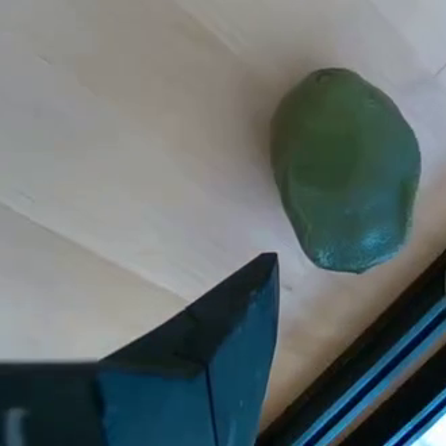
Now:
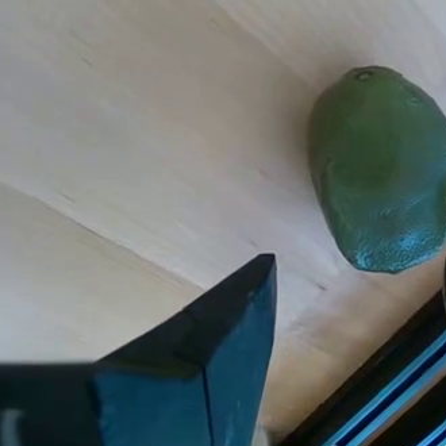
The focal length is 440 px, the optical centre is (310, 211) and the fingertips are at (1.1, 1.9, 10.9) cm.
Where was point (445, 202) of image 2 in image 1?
[405, 202]
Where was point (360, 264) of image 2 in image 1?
[323, 263]
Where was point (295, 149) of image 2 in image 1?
[258, 151]
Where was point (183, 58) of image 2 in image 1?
[146, 59]
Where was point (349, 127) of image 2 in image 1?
[310, 129]
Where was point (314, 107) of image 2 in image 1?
[276, 109]
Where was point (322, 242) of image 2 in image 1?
[287, 243]
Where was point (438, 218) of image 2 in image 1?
[398, 218]
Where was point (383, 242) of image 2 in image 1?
[344, 242]
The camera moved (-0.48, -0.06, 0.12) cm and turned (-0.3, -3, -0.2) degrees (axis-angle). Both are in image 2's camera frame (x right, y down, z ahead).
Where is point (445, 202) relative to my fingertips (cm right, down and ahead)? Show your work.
In image 1: (405, 202)
Lens distortion: small
With the camera's turn undone = (405, 202) rotated by (0.3, 3, 0.2) degrees = (429, 200)
Disparity in x = 429 - 445 = -16 px
Pixels from centre = 429 - 310 = 119 px
Depth = (focal length * move right - pixels from centre * move ahead) / disparity = (440 * (-0.48) - 119 * 0.12) / (-16) = (-211.2 - 14.28) / (-16) = -225.48 / (-16) = 14.1 cm
Right of the camera = (x - centre x) * depth / focal length = (445 - 310) * 14.1 / 440 = 4.3 cm
Down from the camera = (y - centre y) * depth / focal length = (202 - 211) * 14.1 / 440 = -0.3 cm
Offset = (right, down, depth) - fingertips = (4.3, -0.3, 14.1) - (1.1, 1.9, 10.9) = (3.2, -2.2, 3.2) cm
Between the fingers? no
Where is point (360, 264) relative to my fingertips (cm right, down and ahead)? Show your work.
In image 1: (323, 263)
Lens distortion: small
With the camera's turn undone = (323, 263) rotated by (0.3, 3, 0.2) degrees = (346, 261)
Disparity in x = 346 - 360 = -14 px
Pixels from centre = 346 - 310 = 36 px
Depth = (focal length * move right - pixels from centre * move ahead) / disparity = (440 * (-0.48) - 36 * 0.12) / (-14) = (-211.2 - 4.32) / (-14) = -215.52 / (-14) = 15.4 cm
Right of the camera = (x - centre x) * depth / focal length = (360 - 310) * 15.4 / 440 = 1.8 cm
Down from the camera = (y - centre y) * depth / focal length = (264 - 211) * 15.4 / 440 = 1.9 cm
Offset = (right, down, depth) - fingertips = (1.8, 1.9, 15.4) - (1.1, 1.9, 10.9) = (0.7, 0.0, 4.5) cm
Between the fingers? no
